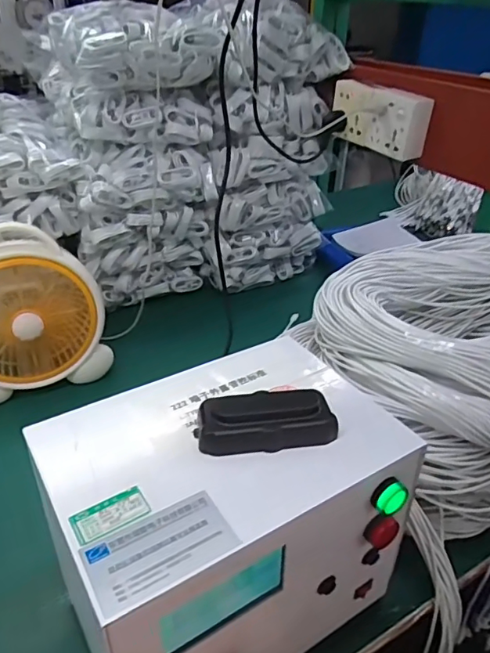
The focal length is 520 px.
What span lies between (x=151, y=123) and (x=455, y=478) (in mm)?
684

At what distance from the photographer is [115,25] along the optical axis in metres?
0.771

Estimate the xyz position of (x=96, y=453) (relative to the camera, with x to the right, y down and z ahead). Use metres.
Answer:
(-0.113, 0.097, 0.394)

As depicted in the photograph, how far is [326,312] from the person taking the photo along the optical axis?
1.949 ft

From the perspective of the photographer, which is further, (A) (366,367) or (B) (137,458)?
(A) (366,367)

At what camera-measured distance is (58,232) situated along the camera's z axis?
2.806 feet

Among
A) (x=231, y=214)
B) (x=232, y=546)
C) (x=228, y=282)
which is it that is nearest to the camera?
(x=232, y=546)

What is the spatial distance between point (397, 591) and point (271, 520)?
0.256 metres

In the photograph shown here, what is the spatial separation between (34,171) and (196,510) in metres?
0.623

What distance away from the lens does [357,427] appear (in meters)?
0.421

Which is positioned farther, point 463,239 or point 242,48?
point 242,48

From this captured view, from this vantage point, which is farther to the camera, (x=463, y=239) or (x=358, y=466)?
(x=463, y=239)

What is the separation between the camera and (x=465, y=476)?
1.717 feet

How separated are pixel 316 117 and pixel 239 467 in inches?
28.44

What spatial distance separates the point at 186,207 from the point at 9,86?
1662 millimetres

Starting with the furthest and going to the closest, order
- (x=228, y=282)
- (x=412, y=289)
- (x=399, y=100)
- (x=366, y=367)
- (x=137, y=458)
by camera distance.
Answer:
(x=228, y=282) > (x=399, y=100) > (x=412, y=289) > (x=366, y=367) > (x=137, y=458)

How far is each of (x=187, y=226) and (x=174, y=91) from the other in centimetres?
22.5

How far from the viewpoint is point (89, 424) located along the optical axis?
1.389 feet

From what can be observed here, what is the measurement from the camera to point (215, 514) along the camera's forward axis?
34.8 cm

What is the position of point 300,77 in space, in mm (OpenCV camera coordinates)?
(94, -422, 877)

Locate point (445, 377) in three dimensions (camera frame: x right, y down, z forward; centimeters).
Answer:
(19.6, 5.0, 50.4)

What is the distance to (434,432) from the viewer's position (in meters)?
0.510

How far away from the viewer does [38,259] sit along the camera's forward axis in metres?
0.692
